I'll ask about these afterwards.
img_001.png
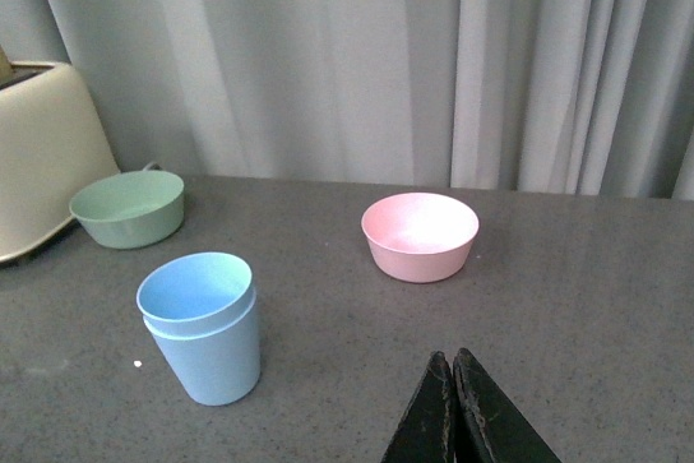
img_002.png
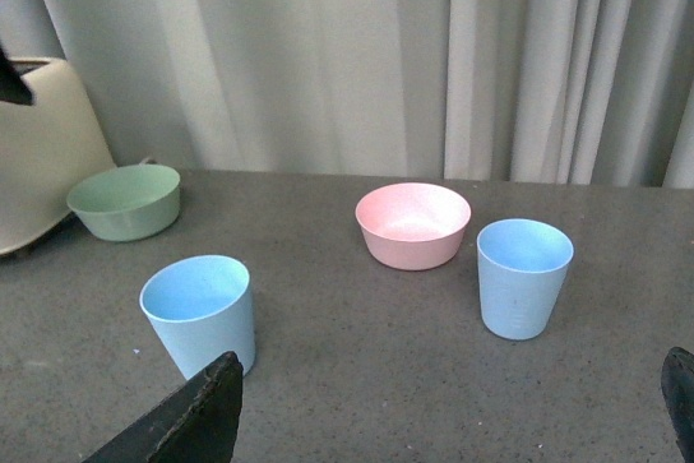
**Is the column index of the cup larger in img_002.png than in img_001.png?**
yes

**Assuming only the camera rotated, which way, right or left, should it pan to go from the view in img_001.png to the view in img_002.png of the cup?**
left

